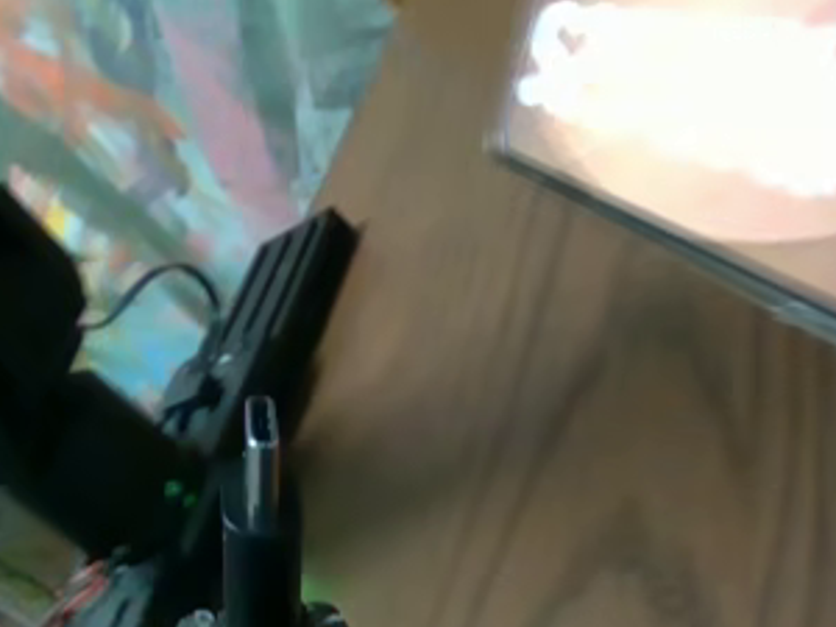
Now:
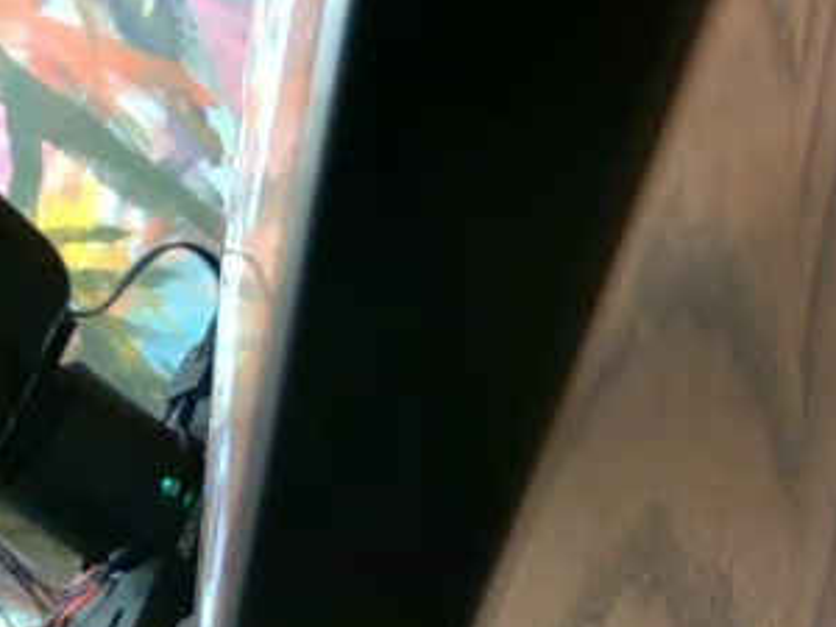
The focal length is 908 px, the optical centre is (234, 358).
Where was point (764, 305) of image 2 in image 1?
[717, 329]
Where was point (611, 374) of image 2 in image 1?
[585, 388]
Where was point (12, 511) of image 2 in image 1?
[20, 509]
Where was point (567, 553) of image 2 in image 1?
[550, 539]
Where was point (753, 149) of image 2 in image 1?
hidden
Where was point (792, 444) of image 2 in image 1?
[743, 443]
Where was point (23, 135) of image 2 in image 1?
out of view
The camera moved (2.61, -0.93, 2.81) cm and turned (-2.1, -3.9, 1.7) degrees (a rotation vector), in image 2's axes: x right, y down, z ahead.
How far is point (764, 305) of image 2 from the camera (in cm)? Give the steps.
Match in image 1: (717, 329)
Lens distortion: small
With the camera's turn undone = (717, 329) rotated by (2.1, 3.9, -1.7) degrees = (799, 278)
Disparity in x = 799 − 764 = 35 px
Pixels from centre = 799 − 234 = 565 px
Depth = (focal length × move right − pixels from centre × move ahead) / disparity = (908 × 2.61 − 565 × 2.81) / 35 = (2369.88 − 1587.65) / 35 = 782.23 / 35 = 22.3 cm
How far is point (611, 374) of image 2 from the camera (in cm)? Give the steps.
Match in image 1: (585, 388)
Lens distortion: small
With the camera's turn undone = (585, 388) rotated by (2.1, 3.9, -1.7) degrees = (658, 343)
Disparity in x = 658 − 611 = 47 px
Pixels from centre = 658 − 234 = 424 px
Depth = (focal length × move right − pixels from centre × move ahead) / disparity = (908 × 2.61 − 424 × 2.81) / 47 = (2369.88 − 1191.44) / 47 = 1178.44 / 47 = 25.1 cm
